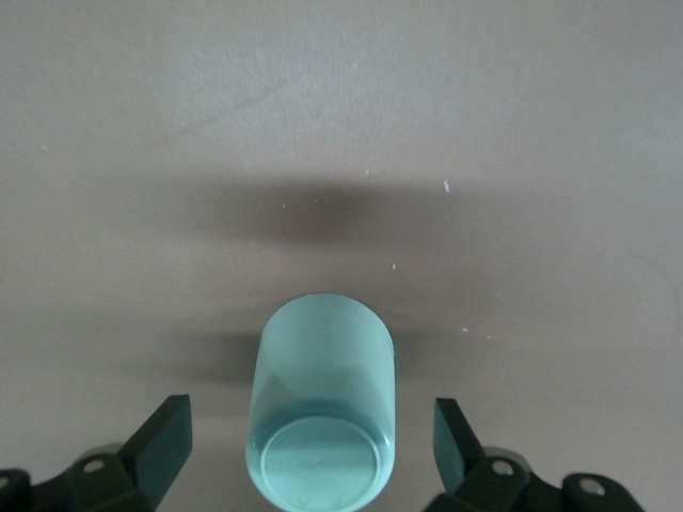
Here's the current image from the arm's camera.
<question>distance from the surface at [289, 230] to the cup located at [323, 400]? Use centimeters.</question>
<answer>Somewhere around 9.5 cm.</answer>
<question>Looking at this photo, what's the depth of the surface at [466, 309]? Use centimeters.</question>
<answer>22.2 cm, roughly.</answer>
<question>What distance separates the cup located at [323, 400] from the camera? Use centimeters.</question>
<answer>Close to 14.2 cm.</answer>
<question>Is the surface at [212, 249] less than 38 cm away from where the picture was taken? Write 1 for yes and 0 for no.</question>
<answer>1</answer>
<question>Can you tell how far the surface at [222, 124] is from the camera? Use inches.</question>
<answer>7.7 in, roughly.</answer>
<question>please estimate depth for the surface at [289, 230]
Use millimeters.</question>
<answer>210 mm.</answer>
